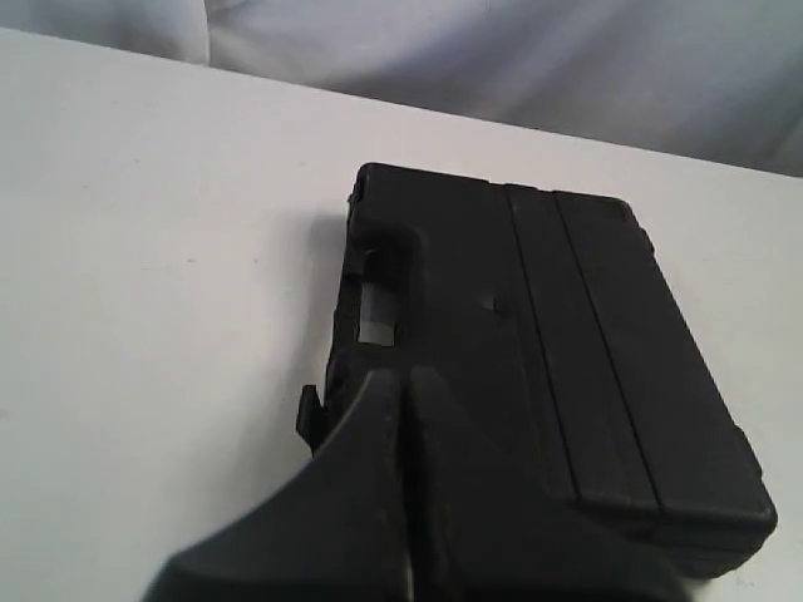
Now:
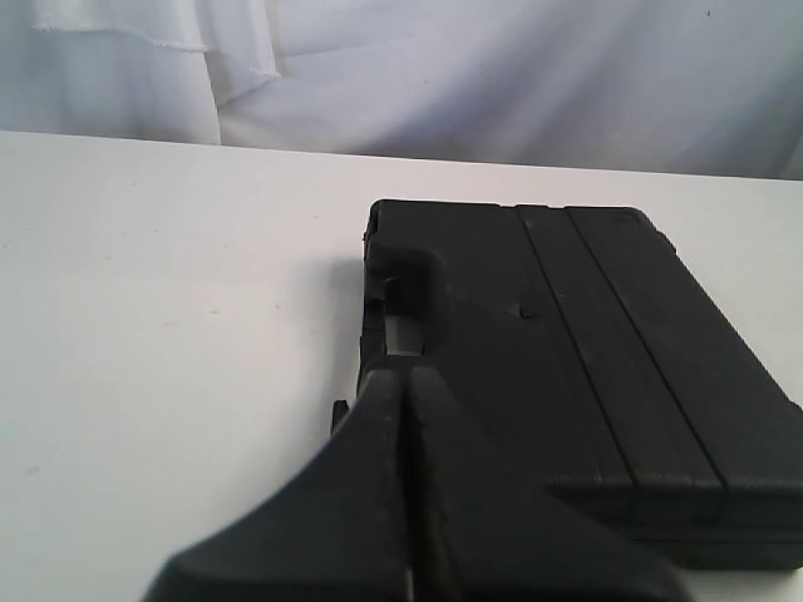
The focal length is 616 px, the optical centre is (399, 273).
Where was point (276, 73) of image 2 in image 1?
out of view
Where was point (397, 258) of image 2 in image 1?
[379, 232]
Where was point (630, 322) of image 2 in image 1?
[598, 328]
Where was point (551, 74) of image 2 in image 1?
[560, 28]
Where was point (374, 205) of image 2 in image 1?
[362, 167]
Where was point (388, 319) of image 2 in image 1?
[364, 287]
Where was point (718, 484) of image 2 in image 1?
[655, 505]
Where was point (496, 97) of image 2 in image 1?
[500, 45]
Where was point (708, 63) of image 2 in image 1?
[719, 38]
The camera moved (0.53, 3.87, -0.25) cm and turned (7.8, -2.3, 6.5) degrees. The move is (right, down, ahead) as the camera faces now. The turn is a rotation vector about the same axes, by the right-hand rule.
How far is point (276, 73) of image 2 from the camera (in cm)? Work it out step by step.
Same point in image 1: out of view, so can't triangulate
Estimated depth ≈ 85.8 cm
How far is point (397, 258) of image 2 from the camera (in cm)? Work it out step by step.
Same point in image 1: (379, 232)
Lens distortion: small
Corrected for the turn = (379, 232) rotated by (-7.8, 2.3, -6.5) degrees = (404, 317)
Disparity in y = 317 − 258 = 59 px
Pixels from centre = 317 − 273 = 44 px
Depth = (focal length × move down − pixels from centre × move ahead) / disparity = (616 × 3.87 − 44 × (-0.25)) / 59 = (2383.92 − (-11)) / 59 = 2394.92 / 59 = 40.6 cm
